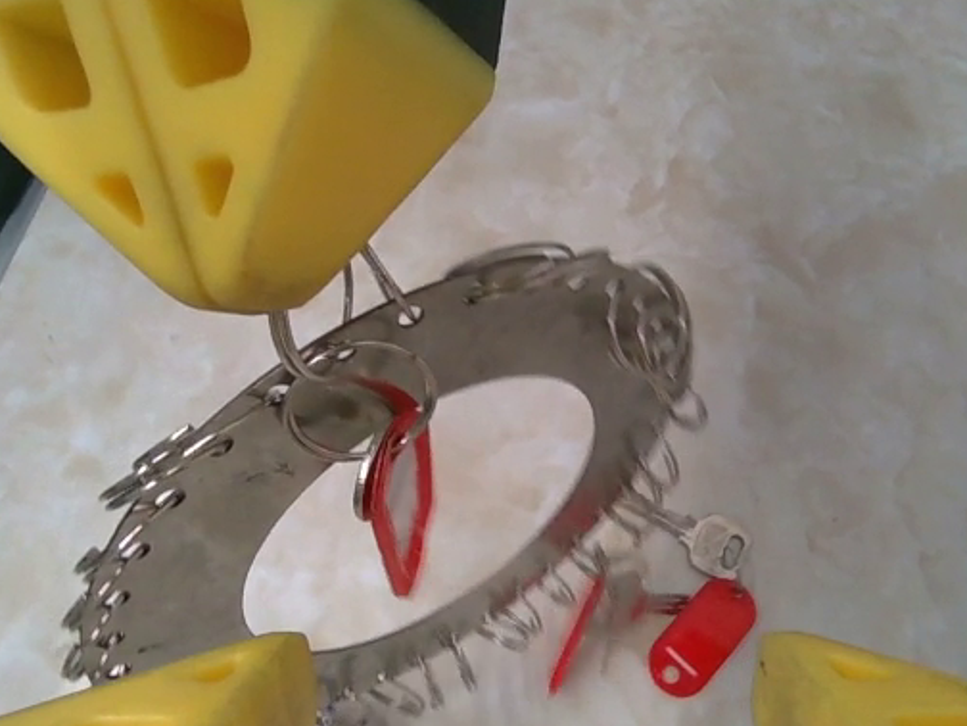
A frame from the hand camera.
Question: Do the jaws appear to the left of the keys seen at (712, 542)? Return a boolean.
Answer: true

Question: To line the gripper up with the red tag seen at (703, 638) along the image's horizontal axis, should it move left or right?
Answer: right

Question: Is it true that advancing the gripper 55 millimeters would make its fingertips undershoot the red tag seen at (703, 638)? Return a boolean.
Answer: true

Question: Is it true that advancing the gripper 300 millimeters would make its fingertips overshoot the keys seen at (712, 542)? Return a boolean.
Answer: true

